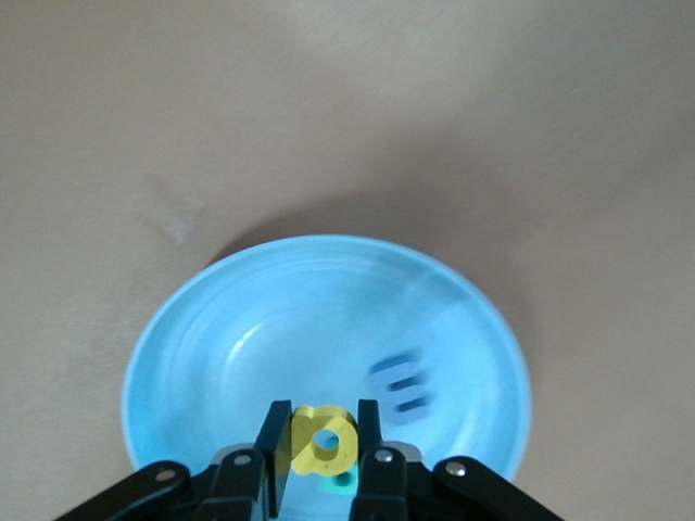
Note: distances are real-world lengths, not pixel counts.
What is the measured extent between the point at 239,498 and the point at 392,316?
5.00 inches

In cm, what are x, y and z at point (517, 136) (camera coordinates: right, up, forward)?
(7.6, 5.9, 19.0)

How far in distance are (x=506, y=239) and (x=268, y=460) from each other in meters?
0.146

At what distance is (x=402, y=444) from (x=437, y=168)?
0.119 m

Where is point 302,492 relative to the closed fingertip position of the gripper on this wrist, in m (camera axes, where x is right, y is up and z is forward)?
(-0.017, -0.067, 0.073)

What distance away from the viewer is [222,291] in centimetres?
19.7

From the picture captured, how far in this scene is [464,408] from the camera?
0.734ft

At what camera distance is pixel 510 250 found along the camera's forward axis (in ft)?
0.673

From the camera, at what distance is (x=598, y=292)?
21.3cm

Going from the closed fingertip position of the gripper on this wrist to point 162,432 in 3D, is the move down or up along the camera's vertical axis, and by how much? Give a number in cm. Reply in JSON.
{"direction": "down", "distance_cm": 2.2}

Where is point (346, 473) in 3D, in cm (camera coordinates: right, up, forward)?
(-0.2, -10.9, 22.0)

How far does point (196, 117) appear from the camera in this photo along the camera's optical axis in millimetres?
185

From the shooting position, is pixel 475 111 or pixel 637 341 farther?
pixel 637 341

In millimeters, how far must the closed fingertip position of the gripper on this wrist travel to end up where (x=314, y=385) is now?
56

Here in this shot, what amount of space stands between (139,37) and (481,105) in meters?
0.149

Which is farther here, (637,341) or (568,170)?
(637,341)

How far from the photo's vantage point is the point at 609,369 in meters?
0.226

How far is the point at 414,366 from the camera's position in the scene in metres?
0.217

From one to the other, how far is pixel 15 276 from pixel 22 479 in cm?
12.3

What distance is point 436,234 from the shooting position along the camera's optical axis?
0.664 feet

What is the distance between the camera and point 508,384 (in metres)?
0.209

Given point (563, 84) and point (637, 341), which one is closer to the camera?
point (563, 84)

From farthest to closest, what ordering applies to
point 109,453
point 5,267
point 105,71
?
point 109,453, point 5,267, point 105,71

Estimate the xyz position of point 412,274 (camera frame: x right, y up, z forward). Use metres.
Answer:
(0.028, -0.004, 0.194)

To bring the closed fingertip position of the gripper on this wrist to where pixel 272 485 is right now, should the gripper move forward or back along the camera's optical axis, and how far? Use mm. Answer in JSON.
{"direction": "back", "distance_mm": 39}

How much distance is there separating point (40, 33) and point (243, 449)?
7.35 inches

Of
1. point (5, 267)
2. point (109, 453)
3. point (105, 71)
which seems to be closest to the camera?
point (105, 71)
